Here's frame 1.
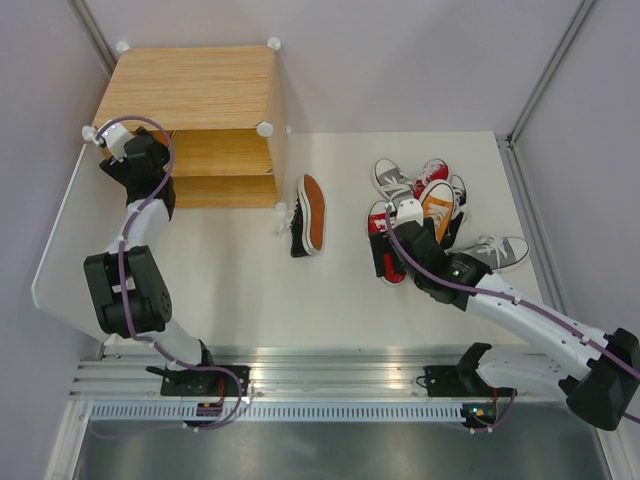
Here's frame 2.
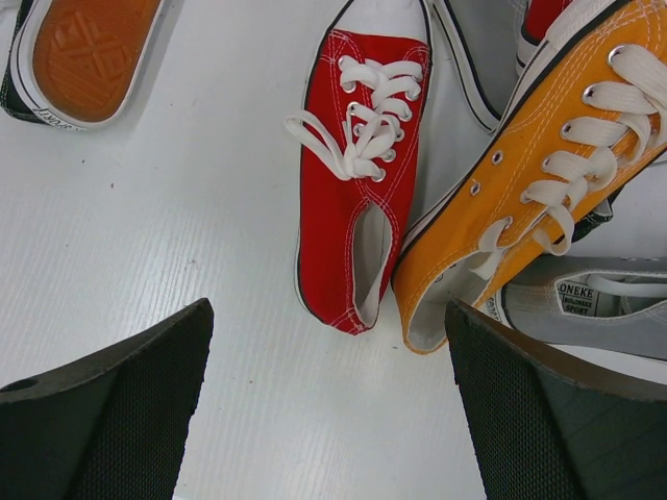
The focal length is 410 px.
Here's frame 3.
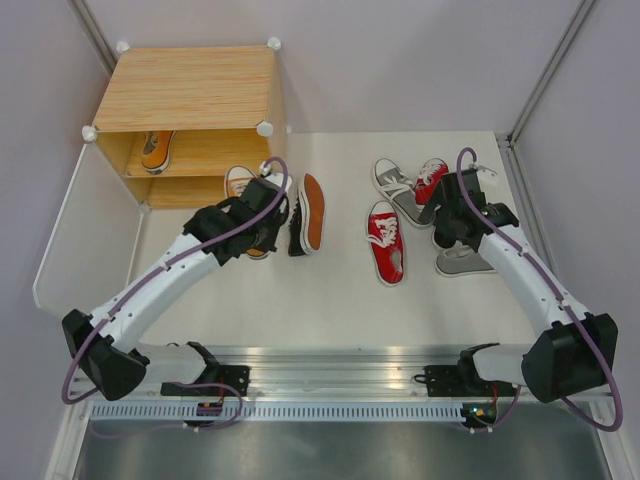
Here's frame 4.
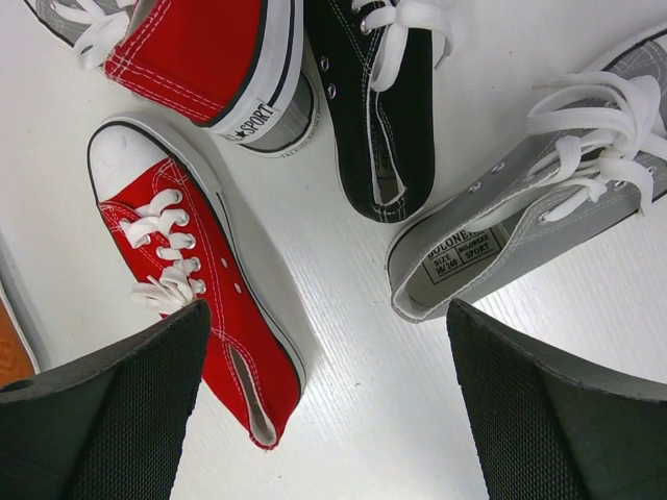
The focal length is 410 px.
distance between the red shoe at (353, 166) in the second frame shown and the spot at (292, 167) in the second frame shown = 7 centimeters.
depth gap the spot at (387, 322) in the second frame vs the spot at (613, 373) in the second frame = 23 centimeters.
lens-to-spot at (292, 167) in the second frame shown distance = 31 centimeters.
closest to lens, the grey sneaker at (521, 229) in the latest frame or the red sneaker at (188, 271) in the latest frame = The grey sneaker.
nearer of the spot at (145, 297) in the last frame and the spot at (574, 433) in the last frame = The spot at (574, 433) in the last frame.
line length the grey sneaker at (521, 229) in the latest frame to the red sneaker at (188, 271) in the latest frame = 21 centimeters.
